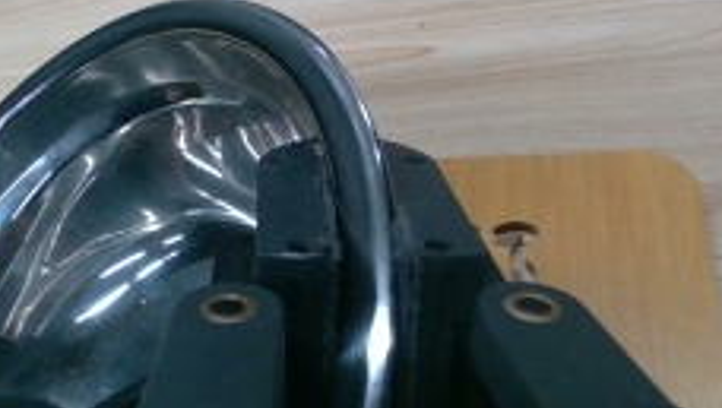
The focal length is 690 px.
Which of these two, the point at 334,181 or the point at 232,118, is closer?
the point at 334,181

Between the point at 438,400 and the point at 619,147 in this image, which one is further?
the point at 619,147

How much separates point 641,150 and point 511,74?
46 mm

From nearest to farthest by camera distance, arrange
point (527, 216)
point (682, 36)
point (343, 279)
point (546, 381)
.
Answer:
point (546, 381) < point (343, 279) < point (527, 216) < point (682, 36)

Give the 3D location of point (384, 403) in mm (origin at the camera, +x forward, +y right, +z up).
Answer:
(78, 2, -22)

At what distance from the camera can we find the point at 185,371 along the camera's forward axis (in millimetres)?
61

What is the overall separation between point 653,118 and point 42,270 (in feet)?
0.549

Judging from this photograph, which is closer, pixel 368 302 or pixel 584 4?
pixel 368 302

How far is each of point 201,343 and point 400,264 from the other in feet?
0.093

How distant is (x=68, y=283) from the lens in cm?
16.8

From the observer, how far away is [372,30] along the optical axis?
23.8cm

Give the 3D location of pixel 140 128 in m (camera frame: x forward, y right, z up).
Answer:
(0.168, -0.056, 0.019)

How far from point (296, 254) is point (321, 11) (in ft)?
0.618

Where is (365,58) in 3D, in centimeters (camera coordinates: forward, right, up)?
(23.2, 0.1, 4.9)

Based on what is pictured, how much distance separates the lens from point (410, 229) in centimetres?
8.5

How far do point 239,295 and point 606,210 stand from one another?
0.437 feet

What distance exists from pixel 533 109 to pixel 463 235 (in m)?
0.131

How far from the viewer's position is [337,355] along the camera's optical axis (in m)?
0.081

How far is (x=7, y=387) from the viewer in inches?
6.35

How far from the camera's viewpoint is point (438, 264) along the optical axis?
0.080 meters

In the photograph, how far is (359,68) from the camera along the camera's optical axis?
0.231 meters

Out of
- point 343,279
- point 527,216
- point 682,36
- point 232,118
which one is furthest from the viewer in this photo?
point 682,36

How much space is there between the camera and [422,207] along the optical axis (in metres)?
0.090
